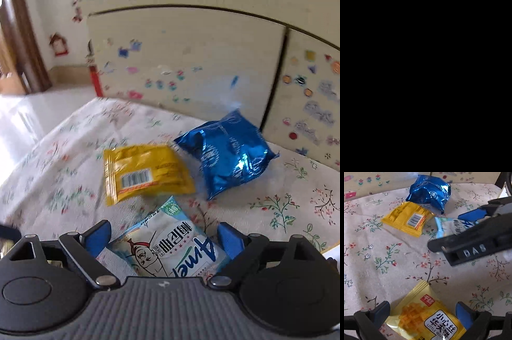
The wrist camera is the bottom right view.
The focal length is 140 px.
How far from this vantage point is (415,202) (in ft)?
0.87

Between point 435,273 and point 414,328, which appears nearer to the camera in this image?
point 414,328

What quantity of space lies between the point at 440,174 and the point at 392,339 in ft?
1.18

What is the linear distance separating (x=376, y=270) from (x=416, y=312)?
0.269 feet

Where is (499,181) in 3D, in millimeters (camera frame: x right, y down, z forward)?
(289, -312, 449)

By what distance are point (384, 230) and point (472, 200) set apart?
22.5 centimetres

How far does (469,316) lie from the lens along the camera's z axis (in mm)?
97

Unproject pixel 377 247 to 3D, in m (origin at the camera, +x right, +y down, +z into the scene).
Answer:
(-0.075, -0.013, 0.195)

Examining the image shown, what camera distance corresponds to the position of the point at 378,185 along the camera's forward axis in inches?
10.55

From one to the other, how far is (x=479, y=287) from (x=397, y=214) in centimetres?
17.1

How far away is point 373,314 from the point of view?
9.6cm

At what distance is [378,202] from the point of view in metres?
0.26

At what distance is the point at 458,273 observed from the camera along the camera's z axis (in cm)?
19.1

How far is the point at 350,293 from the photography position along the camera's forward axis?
15.1 cm

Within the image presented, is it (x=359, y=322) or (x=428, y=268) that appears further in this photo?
(x=428, y=268)

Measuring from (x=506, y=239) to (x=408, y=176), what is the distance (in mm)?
270

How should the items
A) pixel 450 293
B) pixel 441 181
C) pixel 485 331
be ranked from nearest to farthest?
pixel 485 331 < pixel 450 293 < pixel 441 181

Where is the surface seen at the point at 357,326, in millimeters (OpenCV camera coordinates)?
(-45, 44, 71)

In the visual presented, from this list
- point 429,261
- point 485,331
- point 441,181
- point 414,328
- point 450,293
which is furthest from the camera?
point 441,181

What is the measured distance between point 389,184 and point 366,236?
15.2 cm

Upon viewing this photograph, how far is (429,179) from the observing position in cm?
25.0

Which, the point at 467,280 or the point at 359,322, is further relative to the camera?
the point at 467,280

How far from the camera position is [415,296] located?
0.467ft
